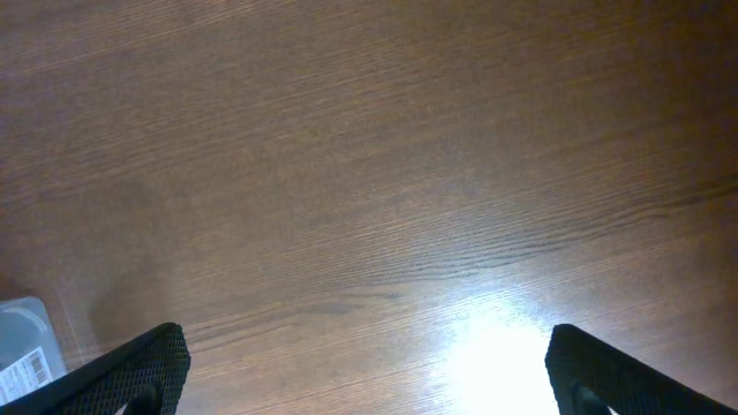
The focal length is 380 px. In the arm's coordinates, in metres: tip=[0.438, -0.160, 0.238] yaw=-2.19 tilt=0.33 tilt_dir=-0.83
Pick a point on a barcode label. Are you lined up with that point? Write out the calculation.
Barcode label: pixel (27, 375)
Spot straight below the gripper: (347, 215)
Offset right in the picture: about -0.257 m
Offset up in the picture: about -0.123 m
Picture right, in the arm's axes = (cos(yaw), sin(yaw)) = (cos(-2.19), sin(-2.19)) = (-0.580, -0.814)
Picture up, in the arm's axes = (-sin(yaw), cos(yaw)) = (0.814, -0.580)
Move = offset right * picture right + offset up * picture up = -0.257 * (-0.580, -0.814) + (-0.123) * (0.814, -0.580) = (0.049, 0.281) m
Target = tip + move = (0.438, -0.160) + (0.049, 0.281) = (0.487, 0.121) m
Distance to move = sqrt(0.049^2 + 0.281^2) = 0.285 m
Lined up (within 0.02 m)? 0.285 >= 0.02, so no
